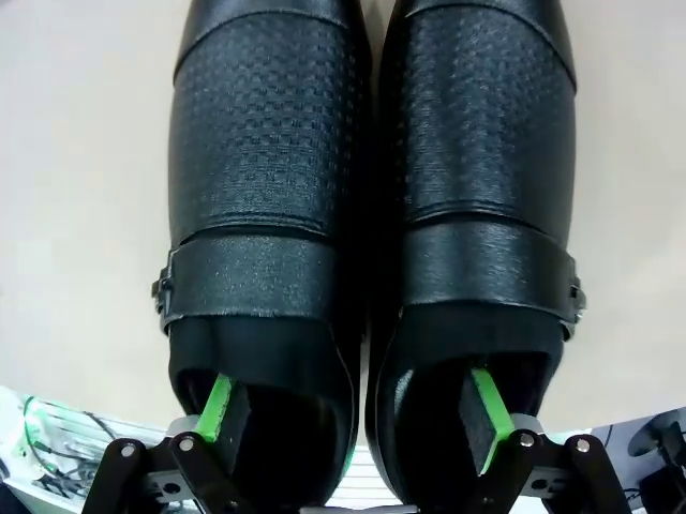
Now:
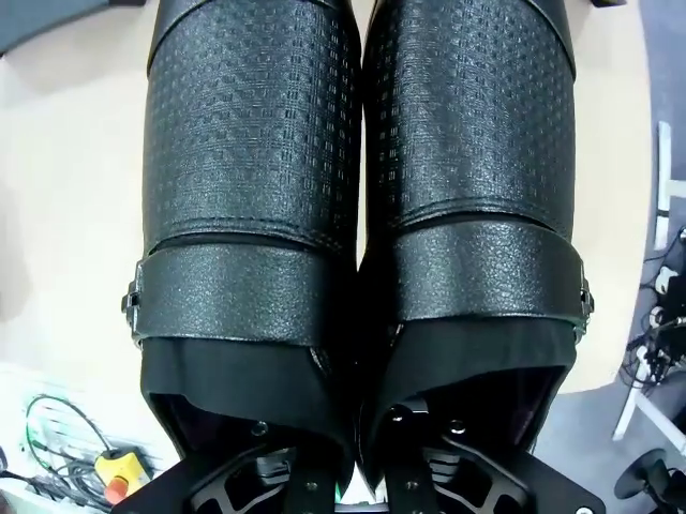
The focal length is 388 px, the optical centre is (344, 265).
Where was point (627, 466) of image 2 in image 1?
[643, 425]
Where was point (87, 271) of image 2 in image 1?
[69, 270]
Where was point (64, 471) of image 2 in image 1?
[75, 476]
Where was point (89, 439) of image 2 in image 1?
[99, 437]
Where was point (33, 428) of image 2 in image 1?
[33, 426]
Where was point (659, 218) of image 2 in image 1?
out of view
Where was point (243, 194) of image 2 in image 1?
moved
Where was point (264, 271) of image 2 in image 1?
moved
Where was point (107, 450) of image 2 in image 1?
hidden
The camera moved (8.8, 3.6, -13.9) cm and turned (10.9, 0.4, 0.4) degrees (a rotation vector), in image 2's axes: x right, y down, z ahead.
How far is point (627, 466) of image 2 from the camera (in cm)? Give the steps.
In image 1: (643, 425)
Lens distortion: too large to triangulate
Depth by eye ~ 141.6 cm
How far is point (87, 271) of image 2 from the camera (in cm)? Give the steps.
In image 1: (69, 270)
Lens distortion: too large to triangulate
Depth by eye ~ 33.7 cm
